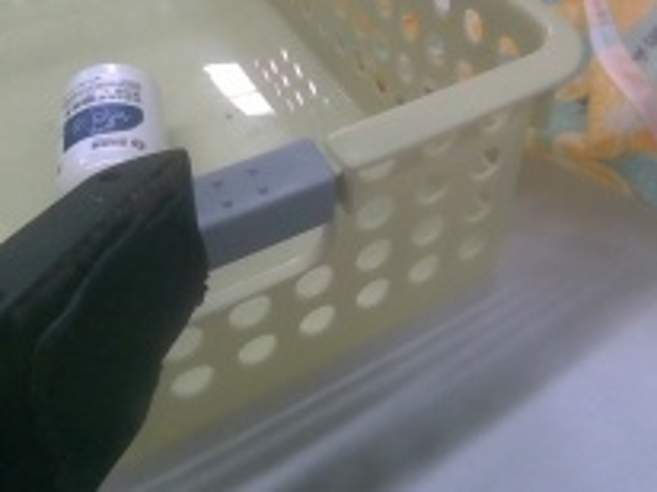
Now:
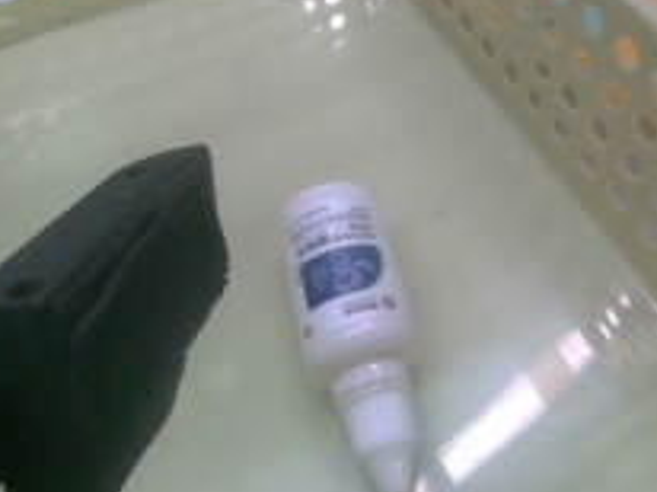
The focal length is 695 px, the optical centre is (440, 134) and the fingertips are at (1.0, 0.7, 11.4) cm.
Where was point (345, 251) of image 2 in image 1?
[107, 107]
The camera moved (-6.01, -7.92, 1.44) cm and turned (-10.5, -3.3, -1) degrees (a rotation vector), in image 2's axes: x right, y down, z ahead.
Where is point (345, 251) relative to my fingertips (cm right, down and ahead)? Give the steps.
In image 1: (107, 107)
Lens distortion: small
With the camera's turn undone = (107, 107) rotated by (10.5, 3.3, 1) degrees = (149, -26)
Disparity in y = -26 − 251 = -277 px
Pixels from centre = -26 − 134 = -160 px
Depth = (focal length × move down − pixels from centre × move ahead) / disparity = (695 × (-7.92) − (-160) × 1.44) / (-277) = (-5504.4 − (-230.4)) / (-277) = -5274 / (-277) = 19.0 cm
Right of the camera = (x − centre x) × depth / focal length = (345 − 440) × 19.0 / 695 = -2.6 cm
Down from the camera = (y − centre y) × depth / focal length = (251 − 134) × 19.0 / 695 = 3.2 cm
From the fingertips = (right, down, depth) − fingertips = (-2.6, 3.2, 19.0) − (1.0, 0.7, 11.4) = (-3.6, 2.5, 7.6) cm
If I closed now, would that point be between the fingertips? no
